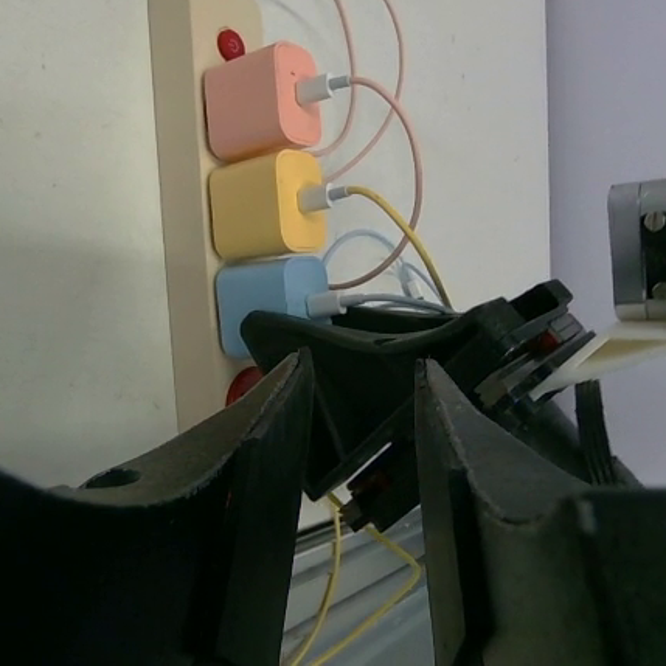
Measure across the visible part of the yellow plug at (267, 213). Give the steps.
True size: about 4.1 cm
Opposite edges: (262, 156), (272, 255)
Size in pixels = sqrt((272 - 262)^2 + (255 - 156)^2) = 100 px
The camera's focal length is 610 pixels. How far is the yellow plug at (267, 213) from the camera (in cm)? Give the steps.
Depth = focal length * true size / size in pixels = 610 * 4.1 / 100 = 25.0 cm
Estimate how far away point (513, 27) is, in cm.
71.3
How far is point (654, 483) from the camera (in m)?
0.777
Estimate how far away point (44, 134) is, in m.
0.239
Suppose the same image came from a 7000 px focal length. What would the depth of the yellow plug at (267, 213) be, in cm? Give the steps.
Depth = focal length * true size / size in pixels = 7000 * 4.1 / 100 = 287.0 cm
